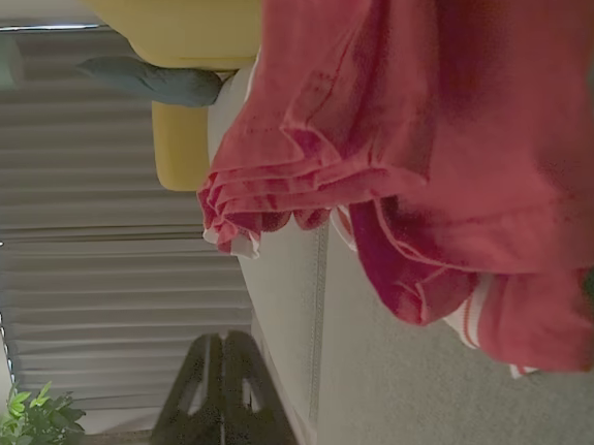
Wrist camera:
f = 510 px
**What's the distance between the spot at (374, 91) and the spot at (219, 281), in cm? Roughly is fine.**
About 392 cm.

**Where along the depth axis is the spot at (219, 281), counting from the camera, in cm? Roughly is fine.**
About 398 cm.

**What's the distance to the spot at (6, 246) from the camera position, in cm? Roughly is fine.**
About 362 cm.

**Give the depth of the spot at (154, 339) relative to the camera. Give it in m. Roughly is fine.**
About 4.01 m.

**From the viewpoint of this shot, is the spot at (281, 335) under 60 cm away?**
No.

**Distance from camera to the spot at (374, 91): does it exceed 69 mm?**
Yes.

